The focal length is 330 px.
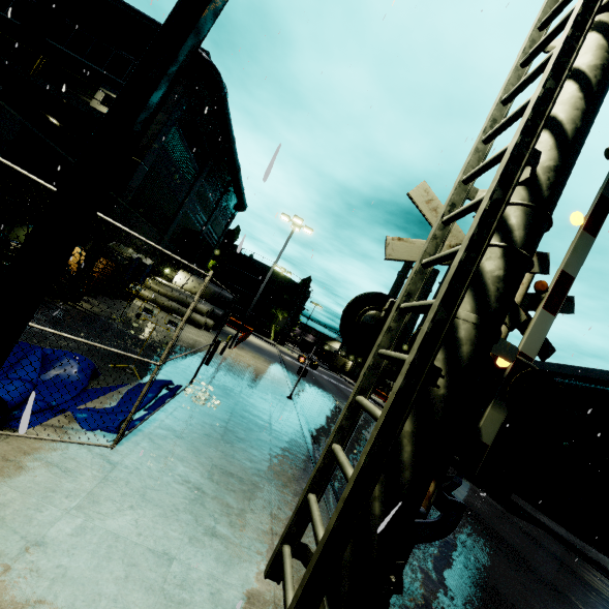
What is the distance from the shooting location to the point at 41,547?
310 centimetres

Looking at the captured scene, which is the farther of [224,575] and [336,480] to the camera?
[336,480]

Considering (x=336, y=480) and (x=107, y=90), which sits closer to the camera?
(x=336, y=480)

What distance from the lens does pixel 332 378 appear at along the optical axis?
49.2 m

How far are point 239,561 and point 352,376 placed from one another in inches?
2965

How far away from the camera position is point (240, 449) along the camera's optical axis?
7418 mm

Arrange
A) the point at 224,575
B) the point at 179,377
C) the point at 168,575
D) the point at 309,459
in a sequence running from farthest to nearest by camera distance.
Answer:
the point at 179,377 → the point at 309,459 → the point at 224,575 → the point at 168,575

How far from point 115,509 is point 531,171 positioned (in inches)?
216

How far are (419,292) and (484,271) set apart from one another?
1.98 ft

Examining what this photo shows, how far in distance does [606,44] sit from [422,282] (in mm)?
2565

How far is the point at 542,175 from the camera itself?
2.71 meters

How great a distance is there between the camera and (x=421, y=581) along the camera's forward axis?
20.7 ft

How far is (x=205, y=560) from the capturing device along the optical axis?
12.7 ft

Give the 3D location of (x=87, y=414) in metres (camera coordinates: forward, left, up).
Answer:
(5.58, 3.60, -1.82)

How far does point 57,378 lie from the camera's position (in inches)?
249

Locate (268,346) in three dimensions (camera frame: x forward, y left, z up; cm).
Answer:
(4267, 458, -545)

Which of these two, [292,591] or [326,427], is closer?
[292,591]

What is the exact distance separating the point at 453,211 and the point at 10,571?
5.00 meters

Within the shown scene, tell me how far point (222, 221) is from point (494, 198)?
135 feet

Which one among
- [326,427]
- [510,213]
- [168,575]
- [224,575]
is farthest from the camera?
[326,427]

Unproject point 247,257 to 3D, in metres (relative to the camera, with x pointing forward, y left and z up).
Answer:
(62.86, 10.63, 8.79)

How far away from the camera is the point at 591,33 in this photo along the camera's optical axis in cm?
293

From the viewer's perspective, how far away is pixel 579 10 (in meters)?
2.56
